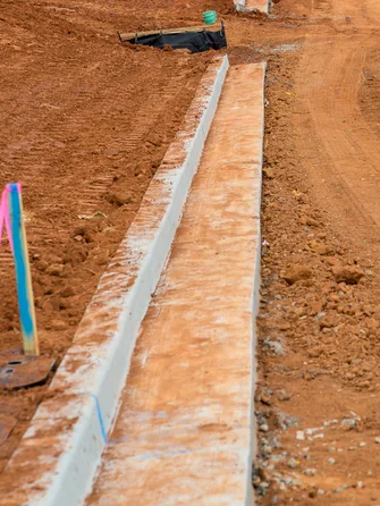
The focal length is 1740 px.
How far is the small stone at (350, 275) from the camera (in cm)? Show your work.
Edges: (333, 275), (363, 275)
Actual size ≈ 18.5 cm
Apparent size = 363 - 333 = 30 px
Depth = focal length × actual size / apparent size = 1740 × 18.5 / 30 = 1073.0 cm
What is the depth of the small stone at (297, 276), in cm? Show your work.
Edges: (282, 277), (311, 269)
Actual size ≈ 18.5 cm
Apparent size = √((311 - 282)² + (277 - 269)²) = 30 px
Depth = focal length × actual size / apparent size = 1740 × 18.5 / 30 = 1073.0 cm
